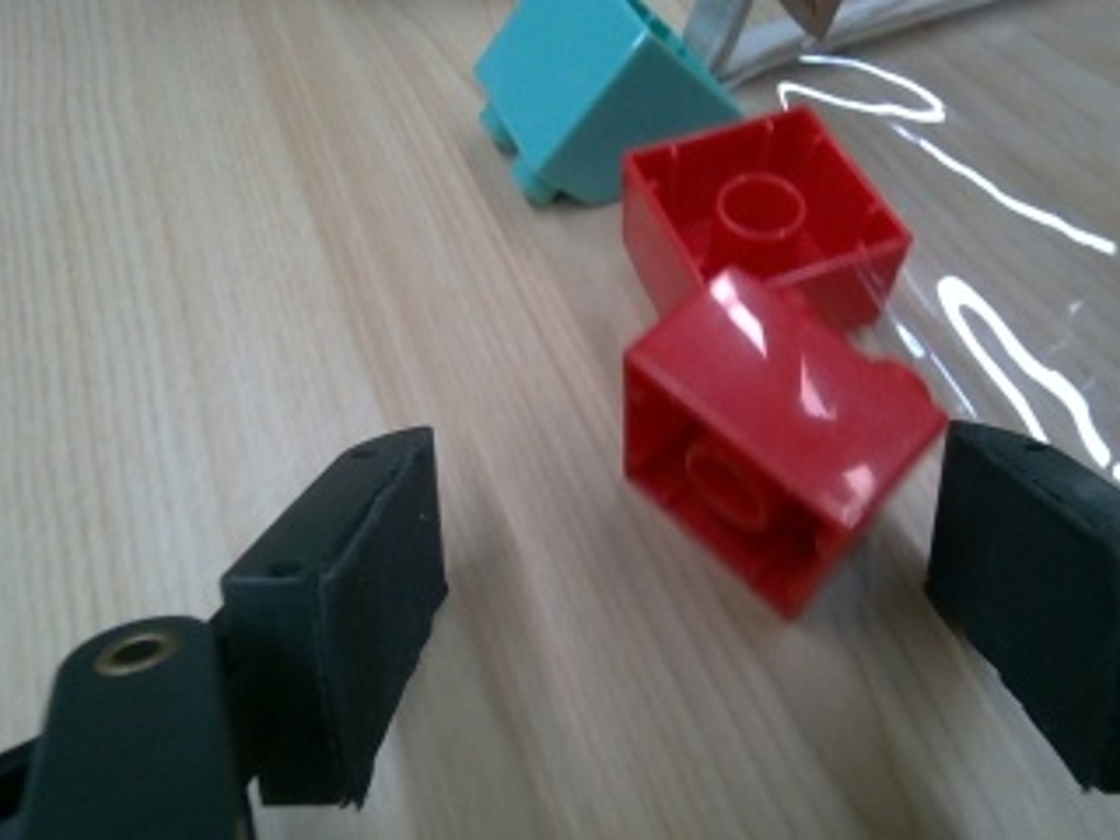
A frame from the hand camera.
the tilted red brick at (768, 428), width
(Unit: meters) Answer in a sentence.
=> The breadth of the tilted red brick at (768, 428) is about 0.032 meters.
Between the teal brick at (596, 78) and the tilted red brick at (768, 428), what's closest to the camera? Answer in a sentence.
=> Of the teal brick at (596, 78) and the tilted red brick at (768, 428), the one in front from the camera's view is the tilted red brick.
